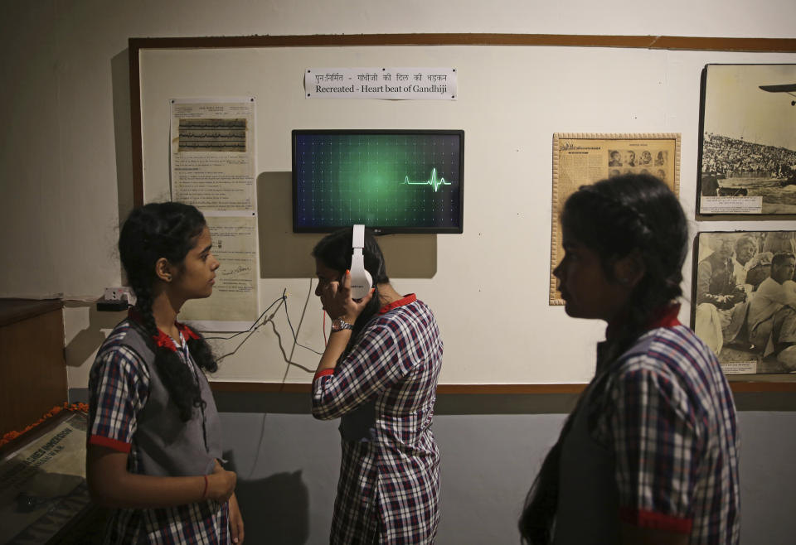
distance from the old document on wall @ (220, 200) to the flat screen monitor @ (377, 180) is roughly 0.50 meters
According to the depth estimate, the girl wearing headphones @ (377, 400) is 1.22 meters from the camera.
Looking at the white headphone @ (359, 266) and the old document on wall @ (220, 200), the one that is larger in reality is the old document on wall.
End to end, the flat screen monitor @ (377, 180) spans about 0.51 meters.
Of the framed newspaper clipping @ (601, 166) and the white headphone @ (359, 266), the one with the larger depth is the framed newspaper clipping.
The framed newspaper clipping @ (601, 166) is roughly 0.37 meters across.
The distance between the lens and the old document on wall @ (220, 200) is 1.67 meters.
